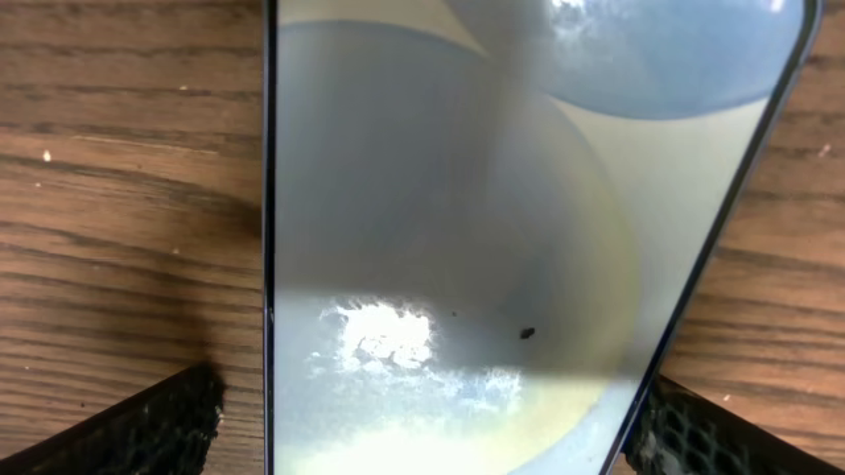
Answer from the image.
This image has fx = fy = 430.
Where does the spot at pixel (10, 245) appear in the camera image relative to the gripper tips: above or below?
above
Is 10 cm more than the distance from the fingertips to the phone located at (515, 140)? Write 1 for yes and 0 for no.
1
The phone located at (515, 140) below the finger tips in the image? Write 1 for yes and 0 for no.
0
